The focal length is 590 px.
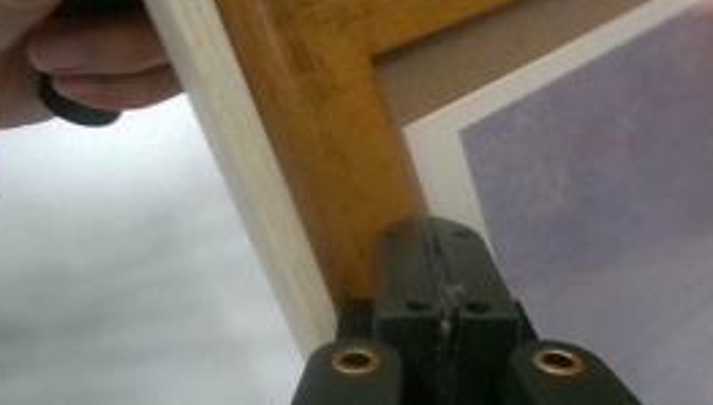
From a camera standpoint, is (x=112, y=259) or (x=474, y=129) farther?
(x=112, y=259)

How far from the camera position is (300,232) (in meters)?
0.09

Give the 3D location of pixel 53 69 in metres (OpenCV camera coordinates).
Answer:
(-0.079, -0.035, 0.157)

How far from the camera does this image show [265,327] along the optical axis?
0.26 metres

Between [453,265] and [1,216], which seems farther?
[1,216]

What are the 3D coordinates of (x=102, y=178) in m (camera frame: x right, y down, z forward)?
(-0.153, -0.014, 0.359)

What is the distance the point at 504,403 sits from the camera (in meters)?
0.07

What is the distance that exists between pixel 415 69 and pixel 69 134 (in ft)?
1.15

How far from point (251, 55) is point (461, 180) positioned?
5.7cm

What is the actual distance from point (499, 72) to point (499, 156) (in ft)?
0.06

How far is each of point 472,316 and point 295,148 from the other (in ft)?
0.13

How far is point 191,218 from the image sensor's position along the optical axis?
0.32m

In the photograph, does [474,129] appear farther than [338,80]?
Yes

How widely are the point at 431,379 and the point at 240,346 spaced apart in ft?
0.63

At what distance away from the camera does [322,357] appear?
0.07 metres

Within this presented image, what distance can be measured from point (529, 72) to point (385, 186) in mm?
46

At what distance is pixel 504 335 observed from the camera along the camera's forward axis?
3.00 inches

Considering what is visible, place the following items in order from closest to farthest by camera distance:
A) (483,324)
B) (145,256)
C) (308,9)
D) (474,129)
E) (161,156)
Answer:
(483,324) → (308,9) → (474,129) → (145,256) → (161,156)

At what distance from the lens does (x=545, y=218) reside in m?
0.15

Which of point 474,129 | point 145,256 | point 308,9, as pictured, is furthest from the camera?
point 145,256

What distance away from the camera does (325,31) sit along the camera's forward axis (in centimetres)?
9.8

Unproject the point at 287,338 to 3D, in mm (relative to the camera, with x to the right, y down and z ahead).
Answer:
(-30, 60, 257)

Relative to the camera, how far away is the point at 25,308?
0.29m
